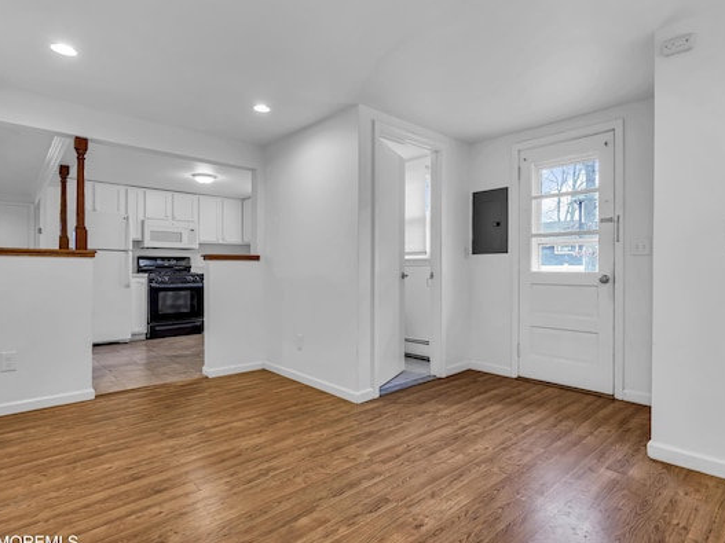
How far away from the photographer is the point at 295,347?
382 cm

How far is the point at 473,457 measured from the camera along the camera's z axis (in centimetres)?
222

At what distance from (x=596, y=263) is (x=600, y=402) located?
1068 millimetres

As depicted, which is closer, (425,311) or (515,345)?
(515,345)

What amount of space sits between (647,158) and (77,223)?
4.35m

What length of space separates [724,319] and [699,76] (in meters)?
1.19

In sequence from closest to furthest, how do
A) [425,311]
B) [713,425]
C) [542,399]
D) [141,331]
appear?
[713,425] < [542,399] < [425,311] < [141,331]

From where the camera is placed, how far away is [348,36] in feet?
7.47

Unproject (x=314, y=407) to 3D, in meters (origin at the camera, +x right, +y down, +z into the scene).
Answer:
(-0.34, 0.98, 3.06)

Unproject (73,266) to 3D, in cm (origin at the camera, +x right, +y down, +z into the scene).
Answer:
(-215, -4, 326)

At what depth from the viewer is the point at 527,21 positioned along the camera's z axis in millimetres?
2073

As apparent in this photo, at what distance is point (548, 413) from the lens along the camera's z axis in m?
2.86

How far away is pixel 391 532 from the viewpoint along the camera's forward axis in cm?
158

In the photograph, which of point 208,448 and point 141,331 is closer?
point 208,448

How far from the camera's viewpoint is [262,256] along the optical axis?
14.1 feet

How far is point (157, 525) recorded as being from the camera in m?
1.66

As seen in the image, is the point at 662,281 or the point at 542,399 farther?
the point at 542,399

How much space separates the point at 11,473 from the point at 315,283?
2.15 m

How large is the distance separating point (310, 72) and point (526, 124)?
75.5 inches

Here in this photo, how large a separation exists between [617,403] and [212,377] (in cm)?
338

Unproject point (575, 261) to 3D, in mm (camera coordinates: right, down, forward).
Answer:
(1763, -78, 3402)

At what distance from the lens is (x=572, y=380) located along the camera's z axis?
11.2 ft

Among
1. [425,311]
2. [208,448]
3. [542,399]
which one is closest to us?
[208,448]
